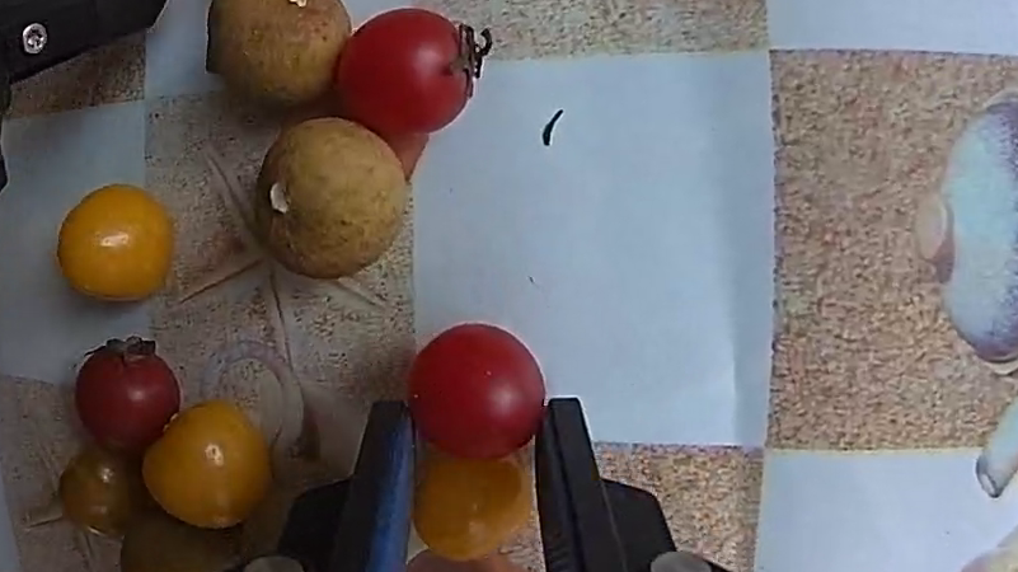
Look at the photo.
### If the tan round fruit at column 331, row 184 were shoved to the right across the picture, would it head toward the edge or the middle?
the middle

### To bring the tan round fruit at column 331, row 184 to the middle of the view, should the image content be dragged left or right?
right

